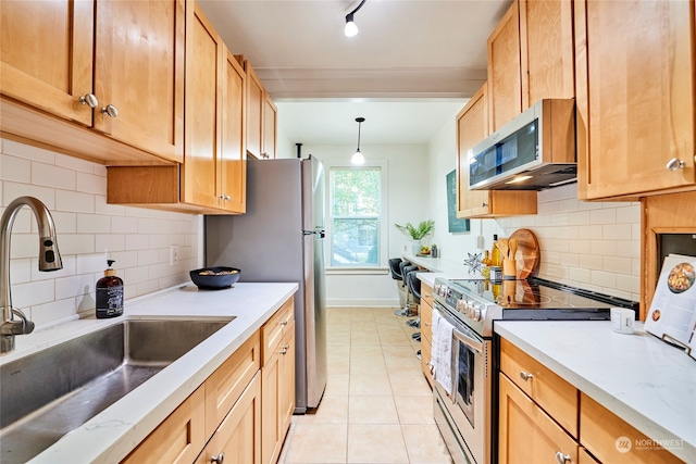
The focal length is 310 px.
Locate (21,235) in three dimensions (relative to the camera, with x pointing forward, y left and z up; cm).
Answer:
(102, 106, -1)

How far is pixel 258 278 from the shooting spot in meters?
2.17

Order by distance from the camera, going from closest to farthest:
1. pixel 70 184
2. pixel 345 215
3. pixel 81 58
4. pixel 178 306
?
pixel 81 58 < pixel 70 184 < pixel 178 306 < pixel 345 215

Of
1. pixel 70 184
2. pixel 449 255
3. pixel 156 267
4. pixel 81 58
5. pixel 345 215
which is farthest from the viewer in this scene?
pixel 345 215

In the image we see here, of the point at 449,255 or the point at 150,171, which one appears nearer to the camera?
the point at 150,171

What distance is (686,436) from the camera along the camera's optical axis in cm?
58

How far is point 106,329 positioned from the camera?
1.20 metres

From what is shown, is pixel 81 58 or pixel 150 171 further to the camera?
pixel 150 171

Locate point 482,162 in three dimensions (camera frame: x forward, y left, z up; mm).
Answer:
(1871, -798, 414)

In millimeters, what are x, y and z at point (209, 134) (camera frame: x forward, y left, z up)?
(1581, 696, 492)

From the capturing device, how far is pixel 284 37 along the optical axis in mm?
2072

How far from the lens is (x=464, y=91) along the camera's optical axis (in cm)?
258

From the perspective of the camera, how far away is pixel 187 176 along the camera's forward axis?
4.43 ft

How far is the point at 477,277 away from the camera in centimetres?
239

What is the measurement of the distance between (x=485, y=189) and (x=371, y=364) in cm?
194

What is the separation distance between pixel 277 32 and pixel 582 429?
241 cm

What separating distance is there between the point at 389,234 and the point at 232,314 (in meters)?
4.00

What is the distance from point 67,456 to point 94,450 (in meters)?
0.03

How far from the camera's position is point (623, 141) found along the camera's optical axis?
105 centimetres

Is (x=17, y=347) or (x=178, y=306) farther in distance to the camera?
(x=178, y=306)

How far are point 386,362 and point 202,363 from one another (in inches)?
98.9

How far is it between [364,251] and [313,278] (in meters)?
3.08

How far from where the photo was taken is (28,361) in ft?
2.94
